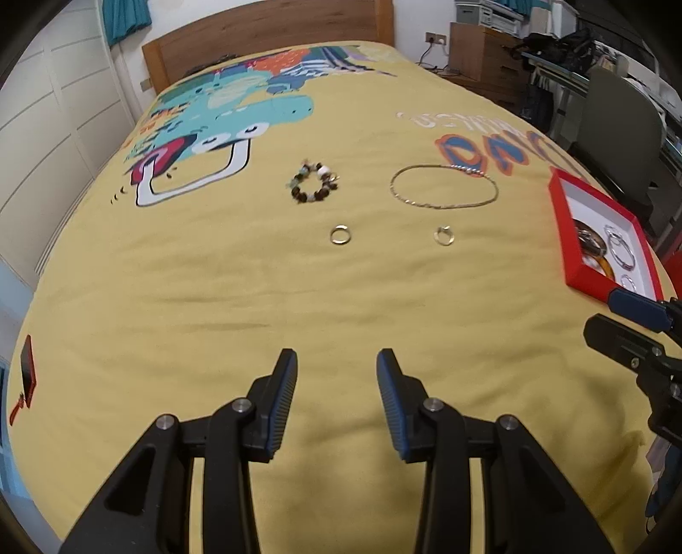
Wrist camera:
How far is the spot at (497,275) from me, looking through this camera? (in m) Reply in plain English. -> The spot at (497,275) has a depth from the camera of 0.214 meters.
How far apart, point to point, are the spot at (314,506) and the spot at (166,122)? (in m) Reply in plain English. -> The Euclidean distance from the spot at (314,506) to the spot at (166,122) measures 1.075 meters.
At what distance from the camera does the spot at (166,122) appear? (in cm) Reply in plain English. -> The spot at (166,122) sits 64.2 centimeters from the camera.
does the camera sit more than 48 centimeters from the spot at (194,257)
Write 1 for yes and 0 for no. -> 0
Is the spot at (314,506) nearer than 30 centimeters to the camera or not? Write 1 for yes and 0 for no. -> 1
